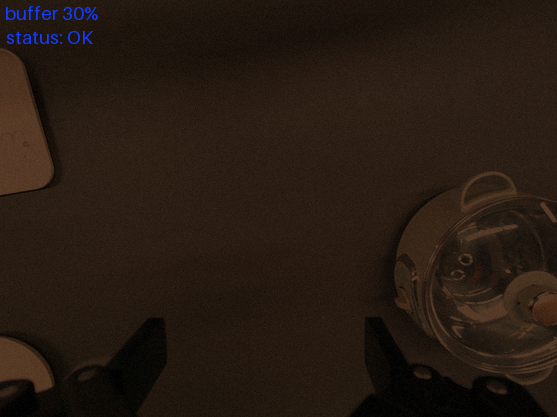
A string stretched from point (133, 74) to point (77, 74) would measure 9.0 cm.
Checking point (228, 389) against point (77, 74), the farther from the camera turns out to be point (228, 389).
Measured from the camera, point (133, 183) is 56.7 cm away.
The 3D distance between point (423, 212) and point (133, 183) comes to 46.9 cm.
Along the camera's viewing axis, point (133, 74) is 53.5 cm out.
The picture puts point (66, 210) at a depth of 58.0 cm.
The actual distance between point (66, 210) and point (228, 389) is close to 43.3 cm.
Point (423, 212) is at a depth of 51.1 cm.
